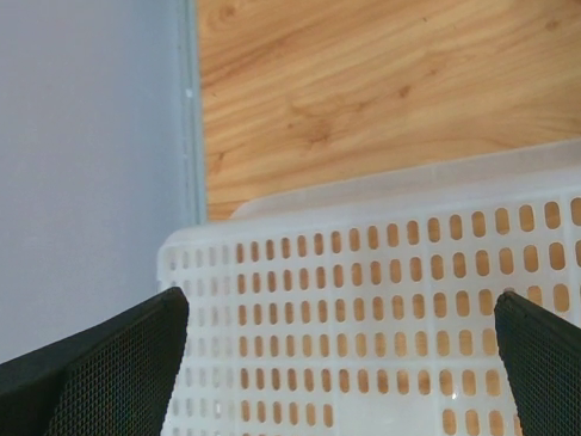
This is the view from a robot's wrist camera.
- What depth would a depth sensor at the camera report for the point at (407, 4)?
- 346mm.
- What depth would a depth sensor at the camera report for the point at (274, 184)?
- 391mm.
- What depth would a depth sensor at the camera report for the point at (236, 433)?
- 274mm.
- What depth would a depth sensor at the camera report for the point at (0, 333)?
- 343mm.
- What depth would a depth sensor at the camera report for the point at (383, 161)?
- 342mm.
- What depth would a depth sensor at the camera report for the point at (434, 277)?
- 227mm.
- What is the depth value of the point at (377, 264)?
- 242mm.
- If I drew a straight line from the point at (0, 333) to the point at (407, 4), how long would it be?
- 342mm.
